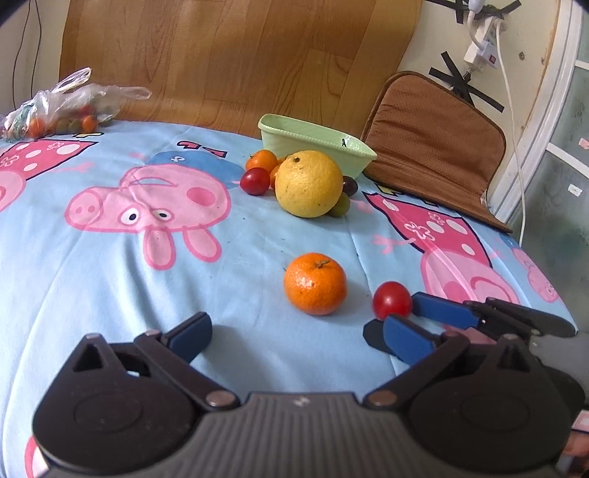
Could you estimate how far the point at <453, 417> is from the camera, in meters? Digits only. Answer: 0.045
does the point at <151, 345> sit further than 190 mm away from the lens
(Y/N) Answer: N
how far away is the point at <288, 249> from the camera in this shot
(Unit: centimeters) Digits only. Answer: 22.0
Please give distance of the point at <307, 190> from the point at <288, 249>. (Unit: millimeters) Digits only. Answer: 54
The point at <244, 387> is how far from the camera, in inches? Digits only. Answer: 4.9
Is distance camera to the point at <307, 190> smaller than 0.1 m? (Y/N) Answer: N
